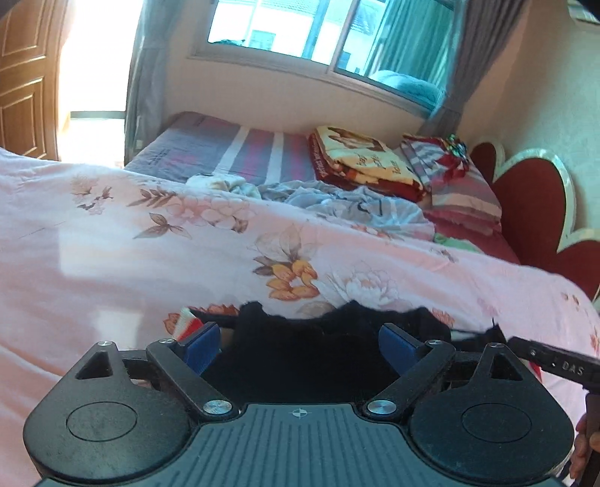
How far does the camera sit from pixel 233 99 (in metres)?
1.473

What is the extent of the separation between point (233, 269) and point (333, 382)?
152 millimetres

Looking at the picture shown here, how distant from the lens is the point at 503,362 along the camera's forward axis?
7.5cm

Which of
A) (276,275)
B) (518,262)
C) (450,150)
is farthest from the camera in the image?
(450,150)

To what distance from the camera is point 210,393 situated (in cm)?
6.7

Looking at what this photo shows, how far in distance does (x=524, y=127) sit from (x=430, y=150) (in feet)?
2.661

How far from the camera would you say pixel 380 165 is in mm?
1204

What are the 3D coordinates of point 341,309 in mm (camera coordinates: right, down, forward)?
(40, 49, 272)

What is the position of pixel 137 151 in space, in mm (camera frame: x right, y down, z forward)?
(-1007, -667, 1433)

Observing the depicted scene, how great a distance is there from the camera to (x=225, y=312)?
24.6 cm

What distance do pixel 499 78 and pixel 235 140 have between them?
1.910 metres

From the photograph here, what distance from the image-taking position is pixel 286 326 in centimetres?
23.6

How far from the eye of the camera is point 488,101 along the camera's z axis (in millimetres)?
1446

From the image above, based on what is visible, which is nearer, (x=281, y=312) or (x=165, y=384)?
(x=165, y=384)

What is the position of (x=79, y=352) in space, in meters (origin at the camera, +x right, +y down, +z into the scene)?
(-0.181, 0.076, 0.167)

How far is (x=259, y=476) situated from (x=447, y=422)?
0.043m

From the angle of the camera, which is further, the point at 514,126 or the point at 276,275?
the point at 514,126

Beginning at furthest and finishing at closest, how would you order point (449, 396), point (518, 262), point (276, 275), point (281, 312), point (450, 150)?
point (450, 150) → point (518, 262) → point (276, 275) → point (281, 312) → point (449, 396)

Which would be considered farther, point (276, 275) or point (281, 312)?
point (276, 275)

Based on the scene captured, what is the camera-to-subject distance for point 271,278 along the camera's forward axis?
0.293m

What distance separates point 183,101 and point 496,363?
1.885m

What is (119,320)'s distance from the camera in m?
0.203

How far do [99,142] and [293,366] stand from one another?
2.712 metres
